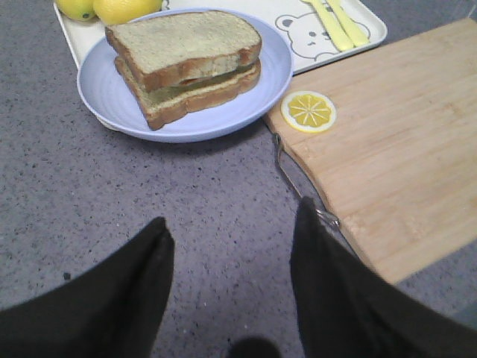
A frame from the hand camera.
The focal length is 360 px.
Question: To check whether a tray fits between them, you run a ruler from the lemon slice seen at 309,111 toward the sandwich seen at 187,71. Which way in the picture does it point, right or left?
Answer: left

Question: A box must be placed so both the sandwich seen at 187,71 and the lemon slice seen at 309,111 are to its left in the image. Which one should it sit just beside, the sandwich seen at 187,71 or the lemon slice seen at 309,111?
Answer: the lemon slice

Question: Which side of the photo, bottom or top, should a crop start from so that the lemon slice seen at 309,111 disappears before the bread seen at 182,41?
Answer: bottom

